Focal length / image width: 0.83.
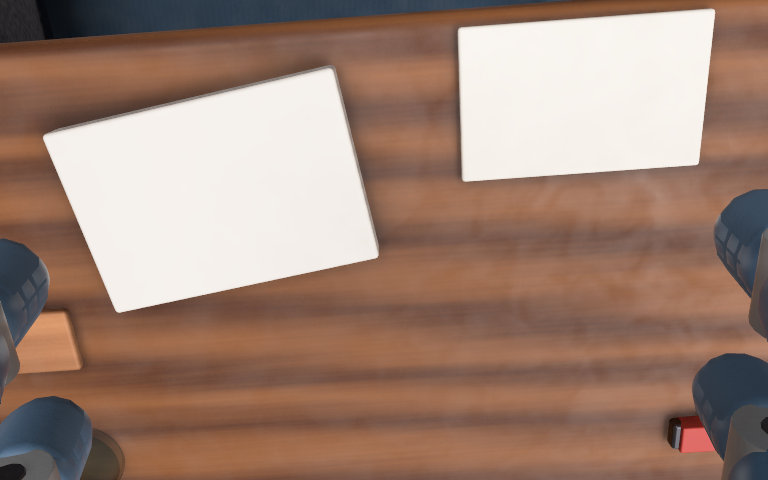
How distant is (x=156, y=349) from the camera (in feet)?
1.593

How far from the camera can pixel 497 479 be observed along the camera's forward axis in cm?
53.4

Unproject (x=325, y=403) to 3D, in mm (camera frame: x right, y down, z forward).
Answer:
(-46, 129, 505)

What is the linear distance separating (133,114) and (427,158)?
0.625 feet

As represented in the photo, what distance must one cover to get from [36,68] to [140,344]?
20.6 cm

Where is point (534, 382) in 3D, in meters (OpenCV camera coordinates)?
(0.117, 0.111, 0.500)

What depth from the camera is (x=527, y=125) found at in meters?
0.421

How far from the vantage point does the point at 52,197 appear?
1.449 ft

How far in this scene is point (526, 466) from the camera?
529mm

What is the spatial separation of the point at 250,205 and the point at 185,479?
25.7 centimetres

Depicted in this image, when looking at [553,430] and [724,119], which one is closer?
[724,119]

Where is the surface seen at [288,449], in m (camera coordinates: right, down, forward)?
(-0.077, 0.170, 0.520)

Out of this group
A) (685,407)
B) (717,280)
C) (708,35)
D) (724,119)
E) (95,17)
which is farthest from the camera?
(95,17)

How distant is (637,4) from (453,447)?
1.159 feet

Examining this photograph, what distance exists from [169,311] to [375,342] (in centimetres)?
15.4

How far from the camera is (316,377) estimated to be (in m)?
0.496

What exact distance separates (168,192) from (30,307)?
313 millimetres

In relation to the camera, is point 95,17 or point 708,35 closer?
point 708,35

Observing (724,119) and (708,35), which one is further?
(724,119)

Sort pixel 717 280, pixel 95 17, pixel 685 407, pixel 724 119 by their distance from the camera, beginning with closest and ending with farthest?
pixel 724 119 < pixel 717 280 < pixel 685 407 < pixel 95 17

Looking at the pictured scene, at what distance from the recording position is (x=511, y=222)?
0.452m

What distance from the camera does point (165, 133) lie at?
15.93 inches

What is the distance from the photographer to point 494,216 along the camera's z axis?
1.478ft
